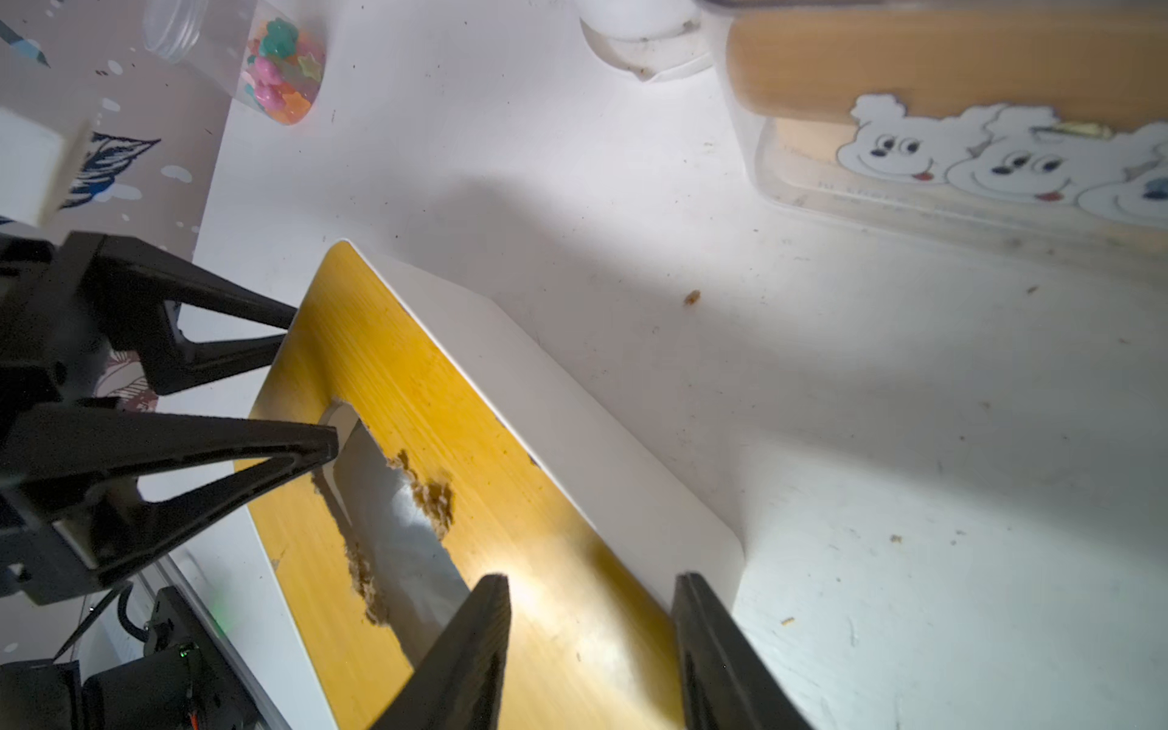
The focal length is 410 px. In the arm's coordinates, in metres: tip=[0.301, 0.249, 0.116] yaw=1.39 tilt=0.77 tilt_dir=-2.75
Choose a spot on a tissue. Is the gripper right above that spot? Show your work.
Tissue: at (393, 524)
Spot straight below the gripper: (613, 576)
Gap right in the image ≈ -0.088 m
Gap up in the image ≈ 0.003 m
Image right, in the arm's axes = (cos(yaw), sin(yaw)) = (cos(1.39), sin(1.39)) = (0.180, 0.984)
Image up, in the arm's axes = (-sin(yaw), cos(yaw)) = (-0.984, 0.180)
Move = gap right * image right + gap up * image up = -0.088 * (0.180, 0.984) + 0.003 * (-0.984, 0.180) = (-0.019, -0.086) m
New position = tip + move = (0.301, 0.249) + (-0.019, -0.086) = (0.282, 0.163) m
Distance to move = sqrt((-0.019)^2 + (-0.086)^2) = 0.088 m
Lined up (within 0.02 m)? 0.088 >= 0.02, so no
